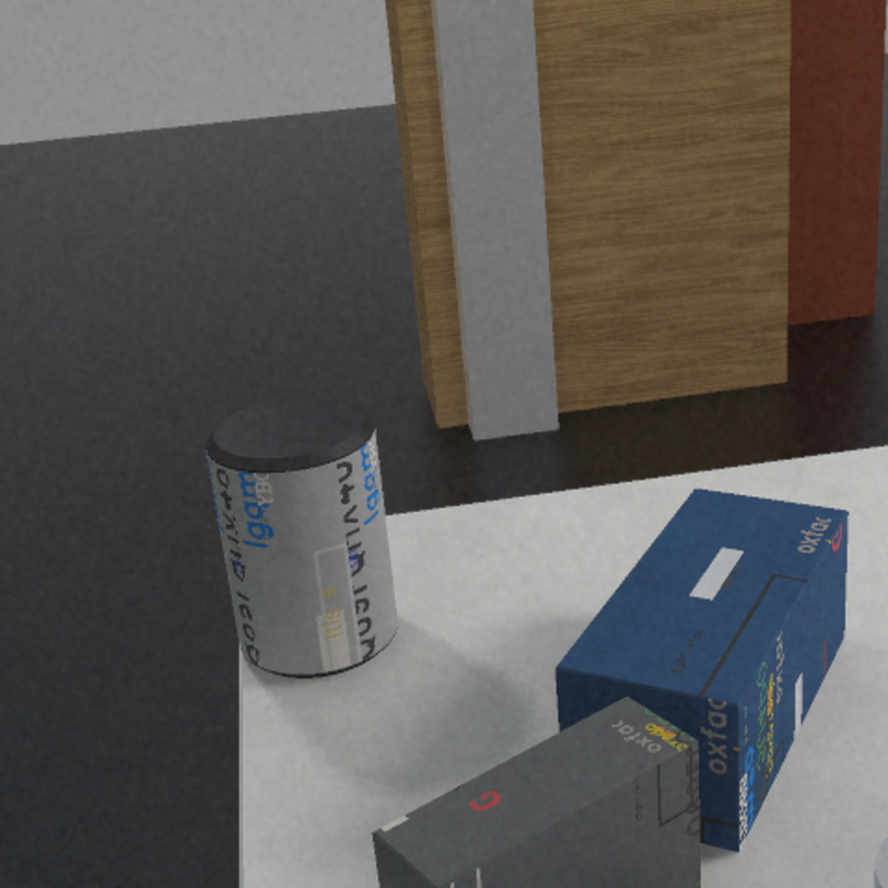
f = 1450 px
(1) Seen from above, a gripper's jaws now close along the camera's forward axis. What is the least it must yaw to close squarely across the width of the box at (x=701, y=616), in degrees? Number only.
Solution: 62
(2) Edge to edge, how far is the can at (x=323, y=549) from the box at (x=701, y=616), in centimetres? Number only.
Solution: 12.1
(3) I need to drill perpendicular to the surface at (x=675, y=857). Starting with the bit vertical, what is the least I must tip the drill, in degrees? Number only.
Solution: 90
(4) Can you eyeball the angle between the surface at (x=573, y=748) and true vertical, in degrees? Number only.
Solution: 90
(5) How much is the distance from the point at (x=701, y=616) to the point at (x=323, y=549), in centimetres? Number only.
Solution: 17.0
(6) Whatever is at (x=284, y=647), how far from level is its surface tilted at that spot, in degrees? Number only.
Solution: 90
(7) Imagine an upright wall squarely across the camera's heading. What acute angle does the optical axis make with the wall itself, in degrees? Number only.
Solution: 65
